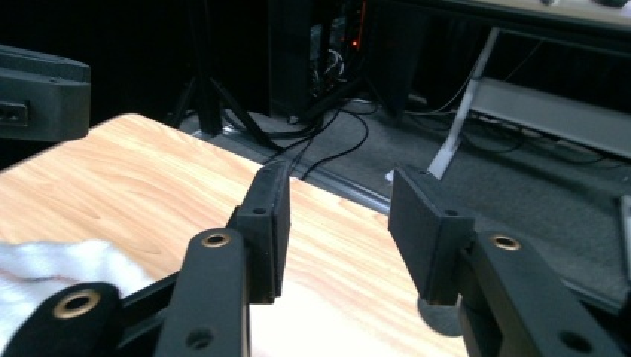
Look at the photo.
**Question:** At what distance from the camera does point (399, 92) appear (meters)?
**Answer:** 1.48

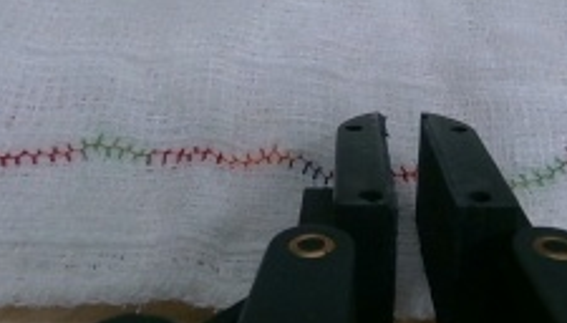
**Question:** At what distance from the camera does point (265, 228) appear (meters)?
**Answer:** 0.10

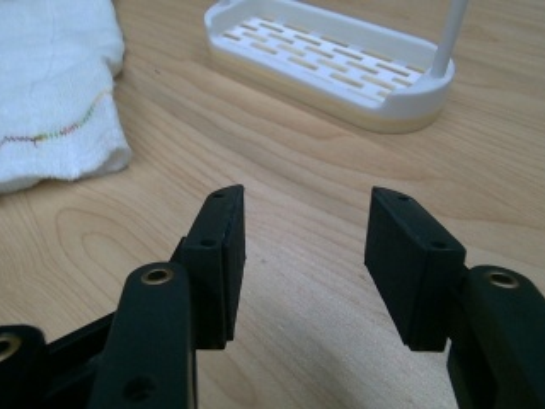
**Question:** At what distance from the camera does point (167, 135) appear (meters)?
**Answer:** 0.20

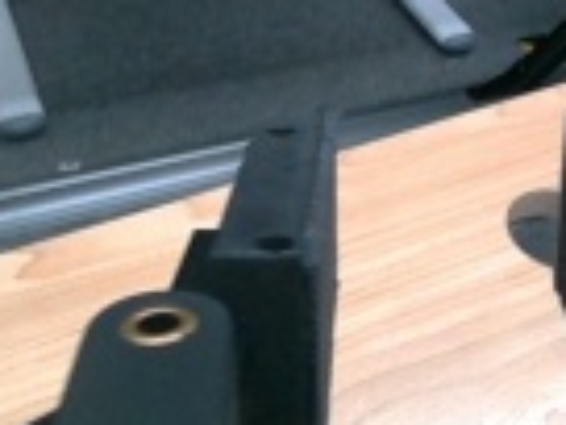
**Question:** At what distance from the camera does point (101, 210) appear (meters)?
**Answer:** 1.26

